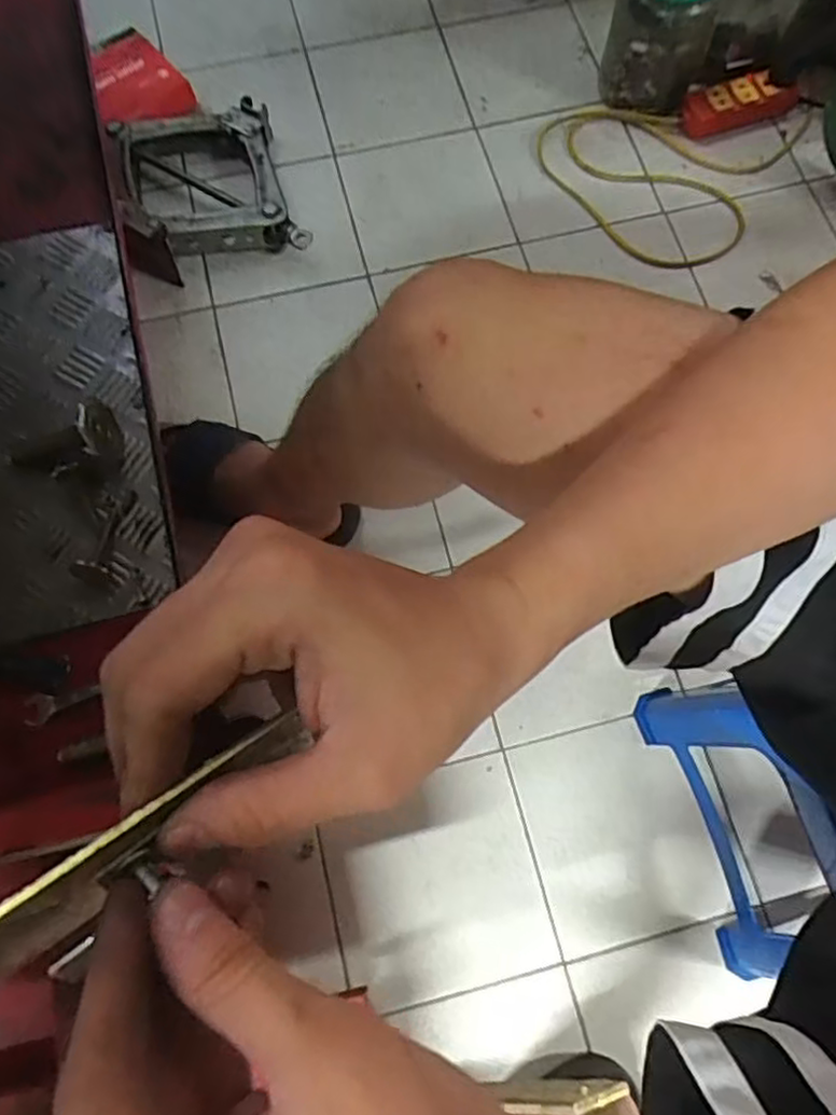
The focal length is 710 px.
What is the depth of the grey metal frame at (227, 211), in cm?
88.6
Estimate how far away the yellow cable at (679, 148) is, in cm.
93.7
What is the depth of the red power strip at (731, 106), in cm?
94.4
